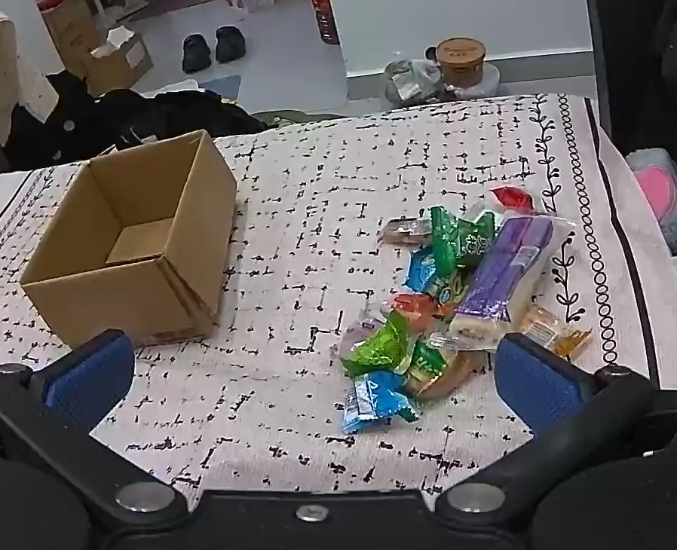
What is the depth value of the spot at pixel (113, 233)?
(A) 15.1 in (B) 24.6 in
B
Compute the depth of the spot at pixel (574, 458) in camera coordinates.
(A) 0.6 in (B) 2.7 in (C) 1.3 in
B
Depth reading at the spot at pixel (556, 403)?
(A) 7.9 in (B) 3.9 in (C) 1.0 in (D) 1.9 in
B
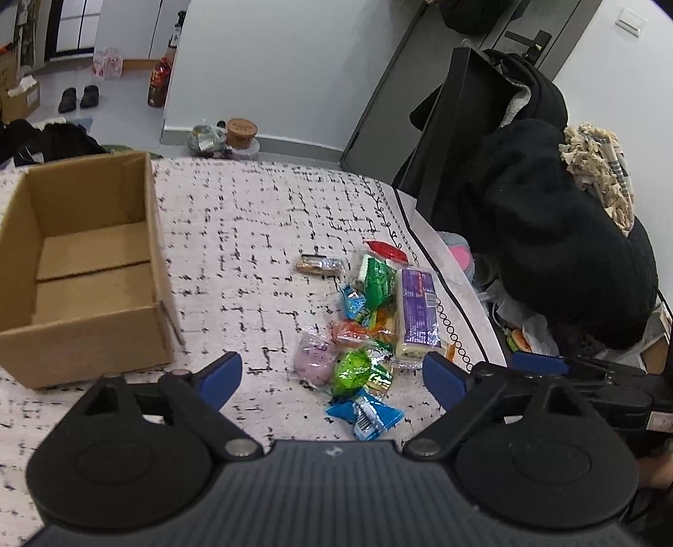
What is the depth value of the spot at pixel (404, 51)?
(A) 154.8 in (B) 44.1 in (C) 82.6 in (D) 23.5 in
B
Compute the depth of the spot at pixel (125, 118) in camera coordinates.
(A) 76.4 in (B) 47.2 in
B
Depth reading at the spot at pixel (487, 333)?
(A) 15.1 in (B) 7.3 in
A
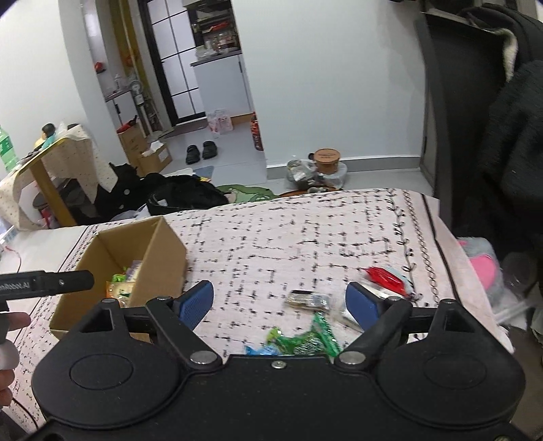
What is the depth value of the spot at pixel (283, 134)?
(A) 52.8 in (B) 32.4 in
A
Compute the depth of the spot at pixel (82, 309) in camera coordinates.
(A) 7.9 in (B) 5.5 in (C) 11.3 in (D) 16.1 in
C
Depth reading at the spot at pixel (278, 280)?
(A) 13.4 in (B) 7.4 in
A
